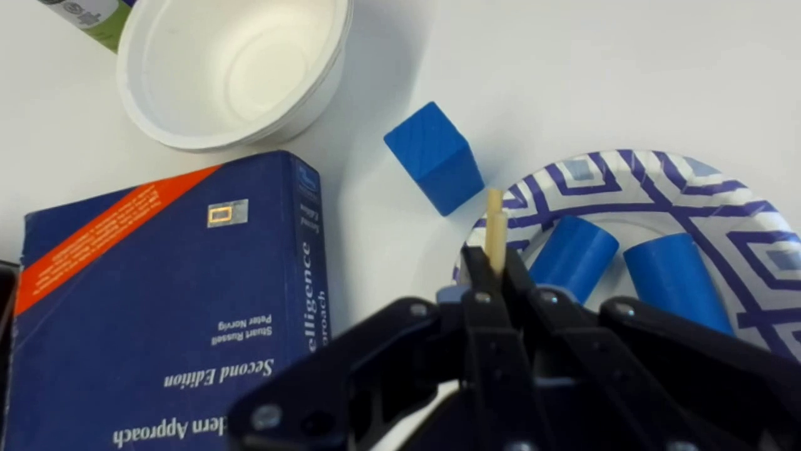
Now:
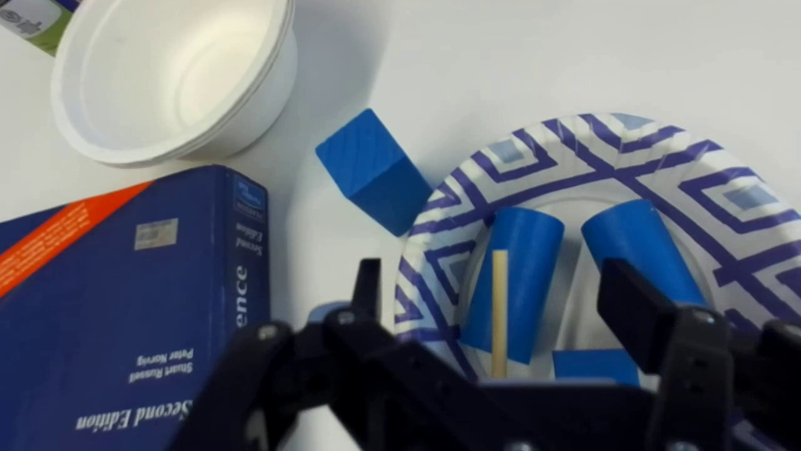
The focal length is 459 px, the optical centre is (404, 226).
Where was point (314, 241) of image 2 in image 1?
[366, 221]
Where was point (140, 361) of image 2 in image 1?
[221, 326]
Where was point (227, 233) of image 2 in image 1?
[294, 213]
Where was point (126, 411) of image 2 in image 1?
[211, 370]
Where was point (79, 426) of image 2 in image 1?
[166, 384]
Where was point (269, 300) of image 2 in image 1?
[326, 272]
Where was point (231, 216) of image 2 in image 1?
[296, 197]
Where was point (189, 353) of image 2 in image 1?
[267, 319]
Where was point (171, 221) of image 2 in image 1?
[241, 201]
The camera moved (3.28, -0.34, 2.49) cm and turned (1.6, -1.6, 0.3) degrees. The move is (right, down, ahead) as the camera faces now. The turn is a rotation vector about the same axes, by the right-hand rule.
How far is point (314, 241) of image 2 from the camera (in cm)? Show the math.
In image 1: (366, 221)
Lens distortion: small
Without the rotation = (366, 221) rotated by (-1.6, 1.6, -0.3) degrees = (379, 234)
Parallax in x = 379 - 314 = 65 px
Pixels from centre = 379 - 404 = -25 px
Depth = (focal length * move right - pixels from centre * move ahead) / parallax = (459 * 3.28 - (-25) * 2.49) / 65 = (1505.52 - (-62.25)) / 65 = 1567.77 / 65 = 24.1 cm
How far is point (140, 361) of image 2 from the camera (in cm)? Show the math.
In image 1: (221, 326)
Lens distortion: small
Without the rotation = (221, 326) rotated by (-1.6, 1.6, -0.3) degrees = (235, 339)
Parallax in x = 235 - 140 = 95 px
Pixels from centre = 235 - 404 = -169 px
Depth = (focal length * move right - pixels from centre * move ahead) / parallax = (459 * 3.28 - (-169) * 2.49) / 95 = (1505.52 - (-420.81)) / 95 = 1926.33 / 95 = 20.3 cm
